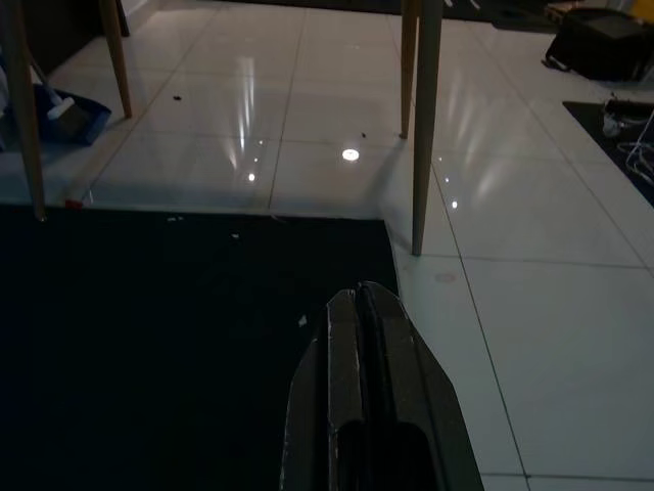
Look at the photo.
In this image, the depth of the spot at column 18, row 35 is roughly 85.4 centimeters.
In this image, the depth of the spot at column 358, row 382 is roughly 7.4 centimeters.
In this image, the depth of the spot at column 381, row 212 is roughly 121.1 centimeters.
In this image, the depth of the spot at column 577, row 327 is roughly 96.7 centimeters.
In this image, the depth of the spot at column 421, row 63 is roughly 84.9 centimeters.
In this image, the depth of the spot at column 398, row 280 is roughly 103.0 centimeters.
